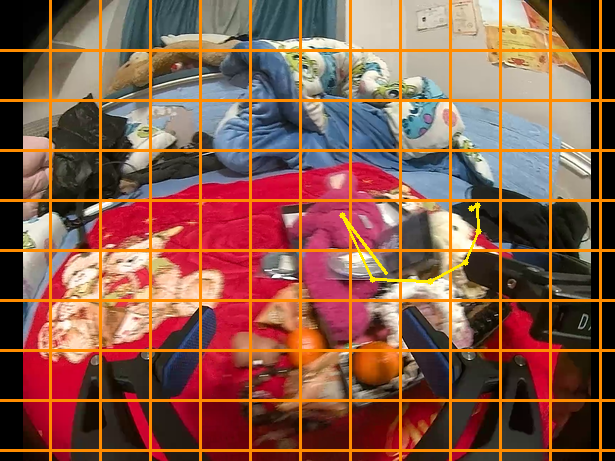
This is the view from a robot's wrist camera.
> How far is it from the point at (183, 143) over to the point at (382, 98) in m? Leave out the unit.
1.019
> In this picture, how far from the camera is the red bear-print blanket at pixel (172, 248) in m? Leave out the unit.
0.321
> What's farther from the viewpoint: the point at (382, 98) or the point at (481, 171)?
point at (382, 98)
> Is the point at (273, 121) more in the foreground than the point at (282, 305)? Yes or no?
No
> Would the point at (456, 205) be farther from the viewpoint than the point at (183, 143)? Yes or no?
No
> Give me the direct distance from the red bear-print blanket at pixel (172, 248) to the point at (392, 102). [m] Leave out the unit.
0.969
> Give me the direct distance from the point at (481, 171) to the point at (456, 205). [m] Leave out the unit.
0.423
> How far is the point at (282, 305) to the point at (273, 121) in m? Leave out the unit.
0.680
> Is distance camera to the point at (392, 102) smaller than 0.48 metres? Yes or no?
No
